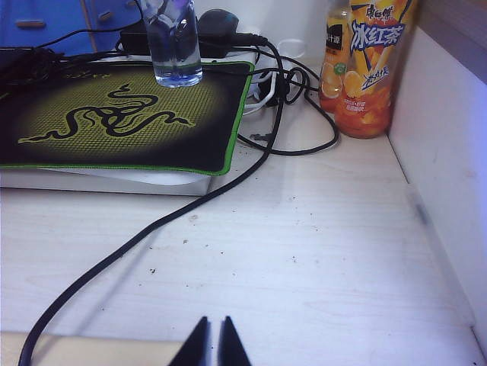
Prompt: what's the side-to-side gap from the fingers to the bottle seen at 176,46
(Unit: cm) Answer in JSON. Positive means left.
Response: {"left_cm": 7.7}

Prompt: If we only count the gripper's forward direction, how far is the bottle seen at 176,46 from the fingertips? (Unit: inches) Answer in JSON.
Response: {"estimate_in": 13.3}

